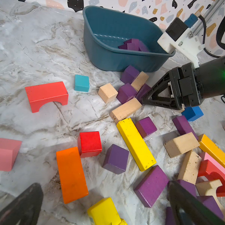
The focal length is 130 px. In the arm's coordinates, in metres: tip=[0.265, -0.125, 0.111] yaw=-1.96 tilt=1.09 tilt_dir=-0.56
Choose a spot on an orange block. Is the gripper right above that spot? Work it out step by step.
Orange block: pixel (72, 175)
Where the gripper would land: (88, 193)
Error right in the image ≈ -0.021 m
Error up in the image ≈ 0.017 m
Image right, in the arm's axes = (cos(yaw), sin(yaw)) = (cos(-1.96), sin(-1.96)) = (-0.379, -0.925)
Image up, in the arm's axes = (-sin(yaw), cos(yaw)) = (0.925, -0.379)
Move = error right · image right + error up · image up = -0.021 · (-0.379, -0.925) + 0.017 · (0.925, -0.379) = (0.024, 0.013) m
New position = tip + move = (0.265, -0.125) + (0.024, 0.013) = (0.289, -0.112) m
Length of the move = √(0.024² + 0.013²) = 0.027 m
Lined up (within 0.02 m)? 0.027 ≥ 0.02, so no
